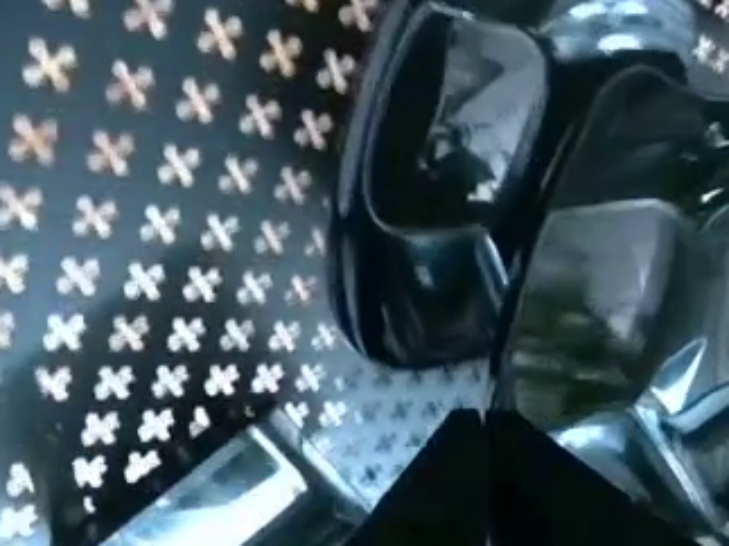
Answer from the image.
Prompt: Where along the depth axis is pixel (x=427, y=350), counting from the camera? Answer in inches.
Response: around 7.0 in

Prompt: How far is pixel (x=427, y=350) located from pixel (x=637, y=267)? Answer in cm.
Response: around 6.0 cm

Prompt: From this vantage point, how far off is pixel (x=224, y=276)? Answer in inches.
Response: around 5.6 in

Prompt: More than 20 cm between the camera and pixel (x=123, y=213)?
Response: nope

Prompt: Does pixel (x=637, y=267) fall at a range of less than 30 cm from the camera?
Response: yep

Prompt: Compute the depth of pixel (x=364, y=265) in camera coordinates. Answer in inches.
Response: around 6.2 in

